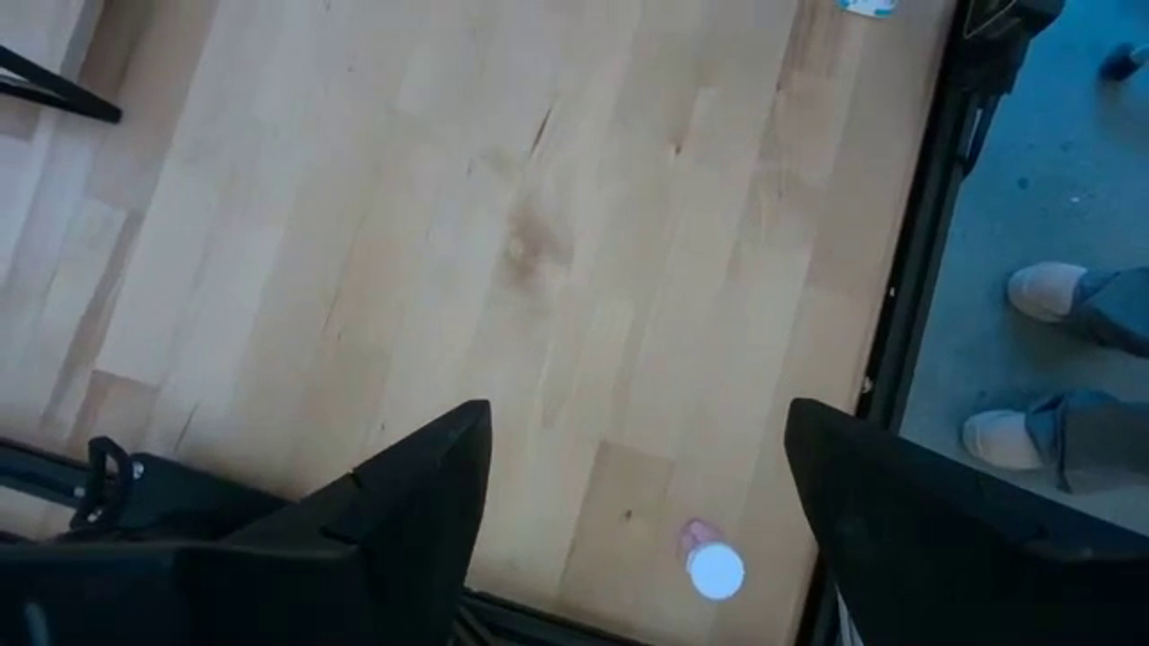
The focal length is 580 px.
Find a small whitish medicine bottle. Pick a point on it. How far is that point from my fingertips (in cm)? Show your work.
Where the fingertips would meet: pixel (633, 430), depth ≈ 11.0 cm
Small whitish medicine bottle: pixel (711, 558), depth ≈ 29.6 cm
Ahead = object depth - fingertip depth = 29.6 - 11.0 = 18.6 cm
Right of the fingertips ≈ 5.8 cm
Down from the fingertips ≈ 9.9 cm
Total distance = √(ahead² + right² + down²) = √(18.6² + 5.8² + 9.9²) = 21.9 cm
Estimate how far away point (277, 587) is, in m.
0.047
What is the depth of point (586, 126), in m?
0.378
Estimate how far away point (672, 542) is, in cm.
35.8
